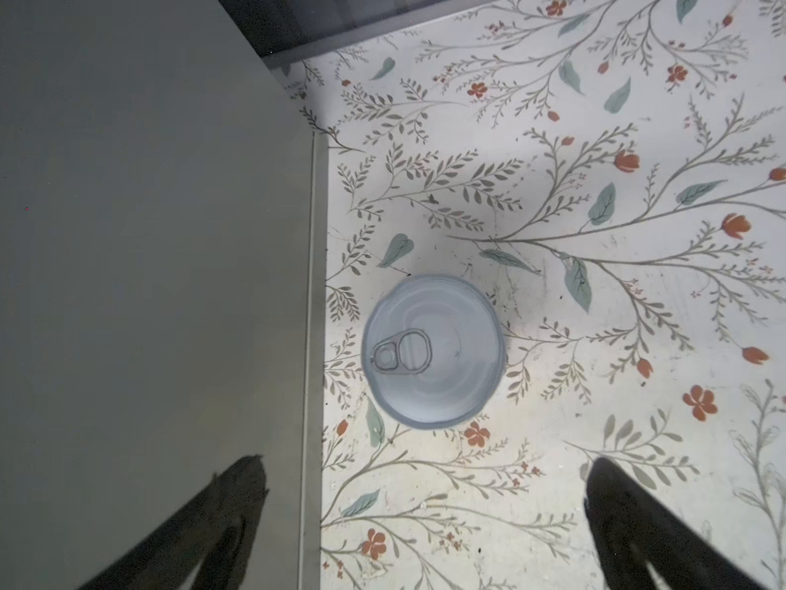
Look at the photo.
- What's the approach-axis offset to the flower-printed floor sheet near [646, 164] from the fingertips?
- 17.5 centimetres
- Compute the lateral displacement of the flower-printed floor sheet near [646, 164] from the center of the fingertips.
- 15.6 centimetres to the right
